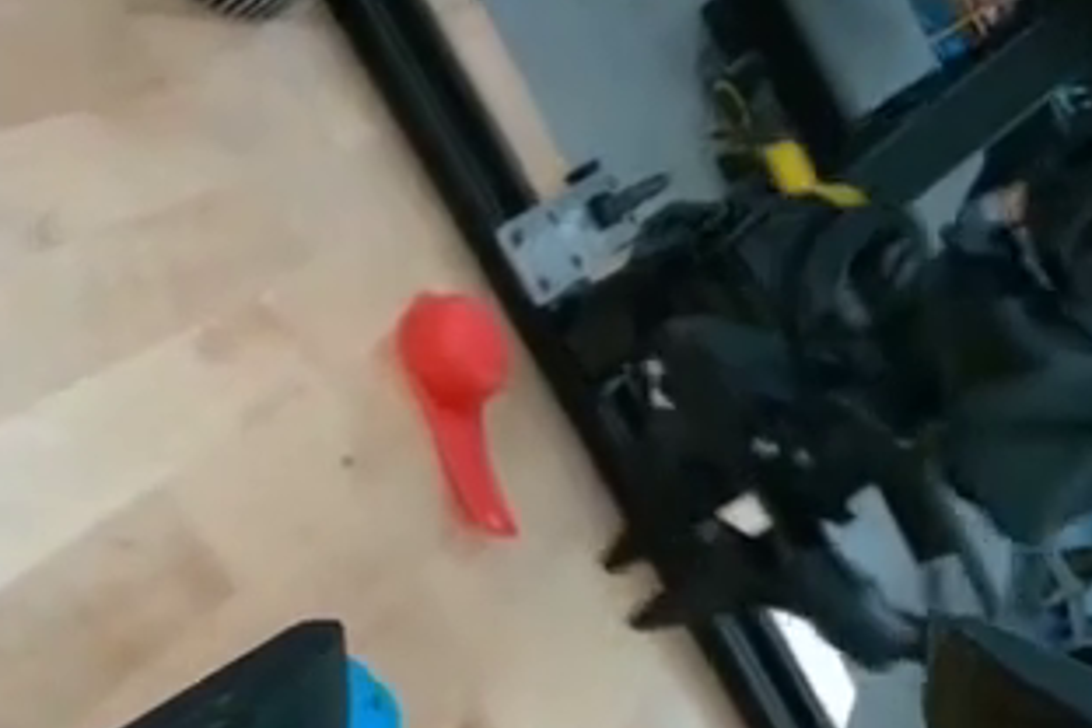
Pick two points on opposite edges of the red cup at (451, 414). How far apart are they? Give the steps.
True span ≈ 11.4 cm
Opposite edges: (447, 291), (456, 518)
Span in pixels = √((456 − 447)² + (518 − 291)²) = 227 px
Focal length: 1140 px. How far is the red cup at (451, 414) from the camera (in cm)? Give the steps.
Depth = focal length × true span ÷ span in pixels = 1140 × 11.4 ÷ 227 = 57.3 cm
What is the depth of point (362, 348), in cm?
54.1
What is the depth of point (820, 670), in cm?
81.9
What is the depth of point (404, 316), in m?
0.57
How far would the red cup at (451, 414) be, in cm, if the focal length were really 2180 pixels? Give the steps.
Depth = focal length × true span ÷ span in pixels = 2180 × 11.4 ÷ 227 = 109.5 cm
